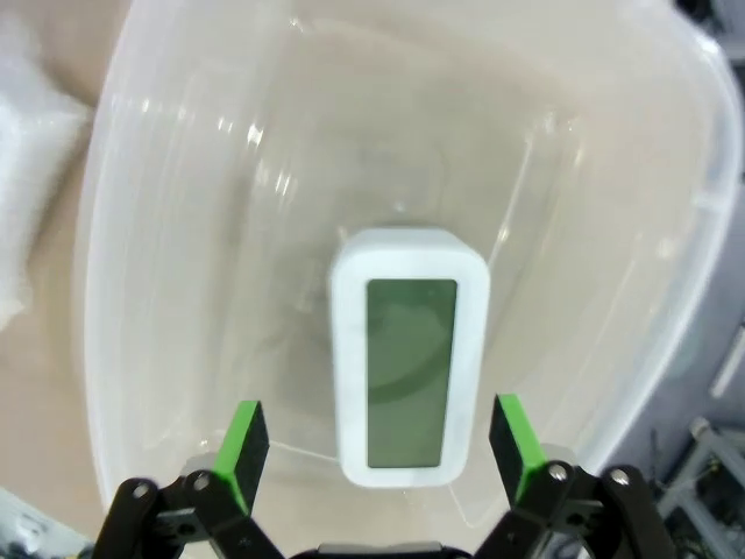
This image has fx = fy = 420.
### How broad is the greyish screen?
about 4.0 cm

